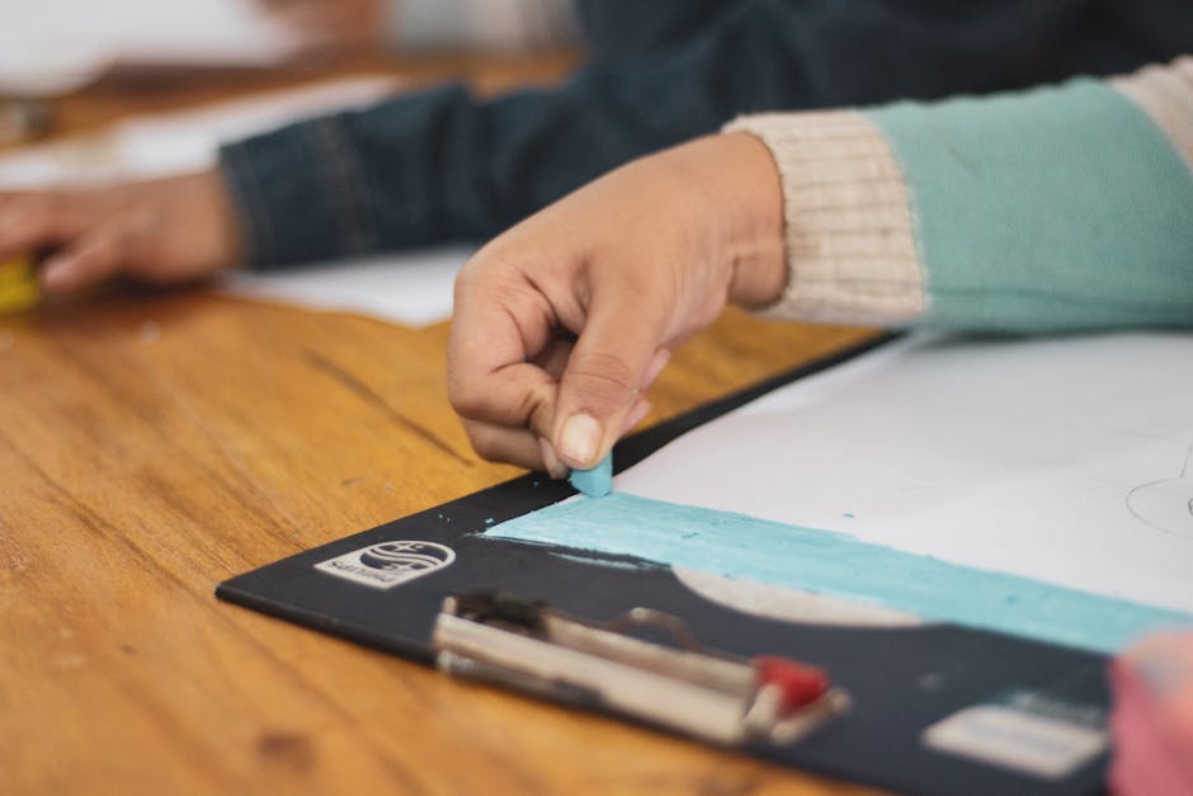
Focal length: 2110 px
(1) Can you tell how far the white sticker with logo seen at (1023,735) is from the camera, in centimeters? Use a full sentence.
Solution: From where the picture was taken, the white sticker with logo seen at (1023,735) is about 51.2 cm away.
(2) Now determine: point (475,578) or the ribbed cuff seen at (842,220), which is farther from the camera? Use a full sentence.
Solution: Between the ribbed cuff seen at (842,220) and point (475,578), the one that lies farther from the camera is the ribbed cuff seen at (842,220).
